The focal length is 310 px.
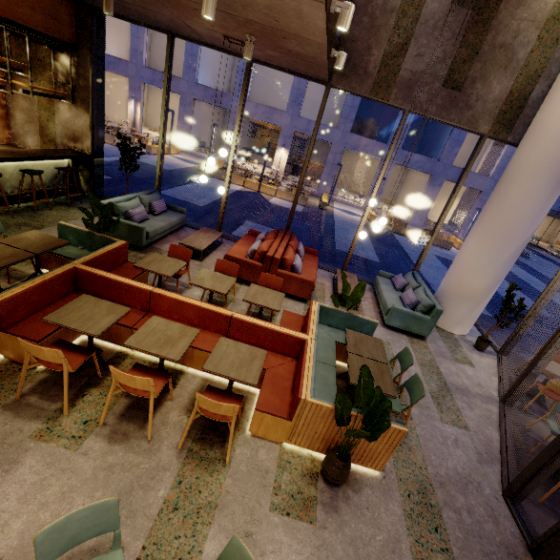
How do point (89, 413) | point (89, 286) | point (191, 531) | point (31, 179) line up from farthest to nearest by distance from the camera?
point (31, 179) > point (89, 286) > point (89, 413) > point (191, 531)

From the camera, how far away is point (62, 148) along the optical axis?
911cm

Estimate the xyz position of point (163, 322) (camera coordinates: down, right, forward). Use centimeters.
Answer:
(56, -148, 395)

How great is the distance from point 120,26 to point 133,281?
31.2m

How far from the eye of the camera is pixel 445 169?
22764 mm

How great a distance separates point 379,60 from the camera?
7.13 metres

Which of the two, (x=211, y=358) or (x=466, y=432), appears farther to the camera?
(x=466, y=432)

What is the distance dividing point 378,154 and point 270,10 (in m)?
21.3

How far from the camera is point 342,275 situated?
5.61 meters

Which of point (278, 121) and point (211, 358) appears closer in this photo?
point (211, 358)

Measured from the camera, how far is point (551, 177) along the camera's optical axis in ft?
20.0

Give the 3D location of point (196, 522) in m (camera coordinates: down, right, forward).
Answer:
(2.23, -0.77, 2.76)

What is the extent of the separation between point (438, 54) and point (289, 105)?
704 inches

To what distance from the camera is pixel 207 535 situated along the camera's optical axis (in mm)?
2690

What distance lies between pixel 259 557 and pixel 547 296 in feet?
24.9

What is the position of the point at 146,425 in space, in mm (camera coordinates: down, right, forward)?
(1657, -1516, 3480)

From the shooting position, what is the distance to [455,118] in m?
7.32

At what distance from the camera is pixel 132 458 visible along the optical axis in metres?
3.12

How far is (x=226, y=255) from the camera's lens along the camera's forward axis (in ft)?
22.7

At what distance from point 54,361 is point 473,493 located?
5.16 meters

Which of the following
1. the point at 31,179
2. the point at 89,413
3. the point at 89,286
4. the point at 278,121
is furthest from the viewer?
the point at 278,121

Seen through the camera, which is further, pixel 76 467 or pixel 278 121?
pixel 278 121

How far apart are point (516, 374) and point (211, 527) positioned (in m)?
7.24
